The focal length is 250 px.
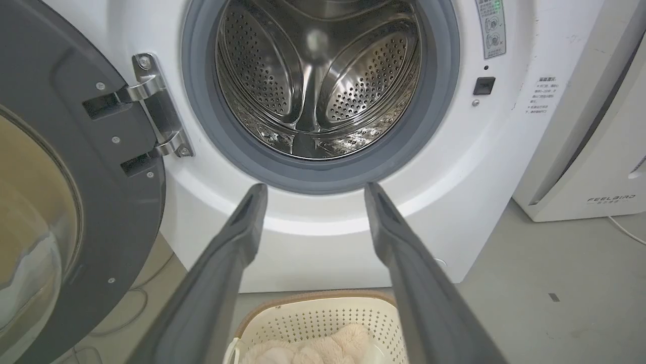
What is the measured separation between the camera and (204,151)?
362mm

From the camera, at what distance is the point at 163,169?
1.089 ft

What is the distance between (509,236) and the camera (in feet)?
2.244

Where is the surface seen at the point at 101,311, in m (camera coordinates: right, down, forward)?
(-0.301, 0.184, 0.324)

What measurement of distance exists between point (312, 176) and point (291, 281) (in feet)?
0.887

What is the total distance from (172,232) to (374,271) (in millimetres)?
402

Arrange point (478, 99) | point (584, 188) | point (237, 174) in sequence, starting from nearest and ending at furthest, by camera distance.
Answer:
point (478, 99) → point (237, 174) → point (584, 188)

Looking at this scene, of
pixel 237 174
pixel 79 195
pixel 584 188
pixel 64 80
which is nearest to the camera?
pixel 64 80

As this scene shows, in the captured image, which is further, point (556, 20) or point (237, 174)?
point (237, 174)

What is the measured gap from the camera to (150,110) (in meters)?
0.312

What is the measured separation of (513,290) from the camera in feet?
1.856

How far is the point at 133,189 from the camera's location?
29.7 cm

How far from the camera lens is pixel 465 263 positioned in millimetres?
512

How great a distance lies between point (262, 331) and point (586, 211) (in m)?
0.915

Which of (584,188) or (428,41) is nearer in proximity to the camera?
(428,41)

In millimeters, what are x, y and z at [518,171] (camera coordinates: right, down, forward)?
(297, -9, 361)

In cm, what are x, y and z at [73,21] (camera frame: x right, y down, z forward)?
(-25.6, -16.2, 23.7)

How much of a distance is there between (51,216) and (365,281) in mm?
521

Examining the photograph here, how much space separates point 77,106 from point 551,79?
51.9 cm

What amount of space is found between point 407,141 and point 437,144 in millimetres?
45

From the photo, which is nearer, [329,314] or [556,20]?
[556,20]

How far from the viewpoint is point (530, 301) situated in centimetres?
54.2

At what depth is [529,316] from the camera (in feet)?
1.699
